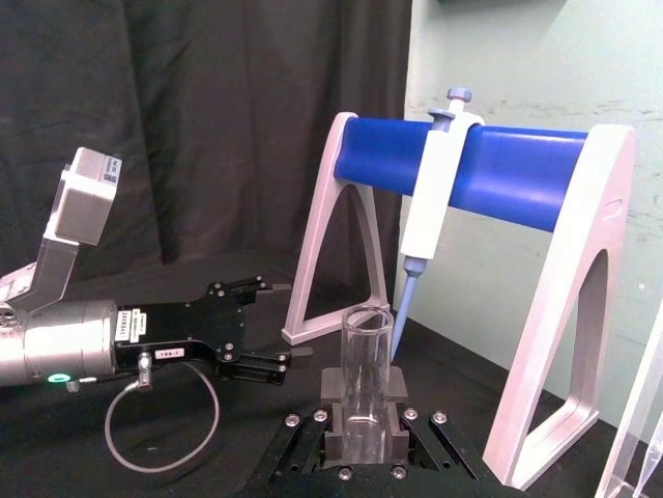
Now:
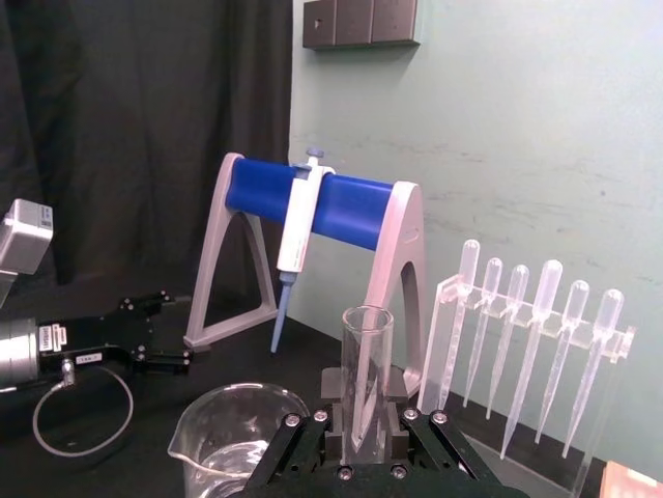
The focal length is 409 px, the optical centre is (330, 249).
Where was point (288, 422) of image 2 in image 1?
on the gripper
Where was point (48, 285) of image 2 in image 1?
[153, 264]
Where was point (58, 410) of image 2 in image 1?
[142, 405]
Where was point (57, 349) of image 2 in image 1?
[134, 339]
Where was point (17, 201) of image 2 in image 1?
[78, 149]
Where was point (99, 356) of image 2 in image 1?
[181, 352]
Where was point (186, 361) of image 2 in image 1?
[282, 367]
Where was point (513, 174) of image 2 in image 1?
out of view
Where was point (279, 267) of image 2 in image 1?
[404, 251]
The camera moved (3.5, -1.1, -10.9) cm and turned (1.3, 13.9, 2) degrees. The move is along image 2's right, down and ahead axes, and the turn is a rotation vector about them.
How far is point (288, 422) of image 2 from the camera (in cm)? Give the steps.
Same point in image 1: it moves with the camera, so can't triangulate
Depth ≈ 13.4 cm
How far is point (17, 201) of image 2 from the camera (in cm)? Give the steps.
Same point in image 1: (78, 149)
Lens distortion: small
Without the rotation = (78, 149) rotated by (-1.3, -13.9, -2) degrees = (-89, 151)
Disparity in x = -89 - 17 = -106 px
Pixels from centre = -89 - 330 = -419 px
Depth = (focal length × move right - pixels from centre × move ahead) / disparity = (409 × 3.5 - (-419) × (-10.9)) / (-106) = (1431.5 - 4567.1) / (-106) = -3135.6 / (-106) = 29.6 cm
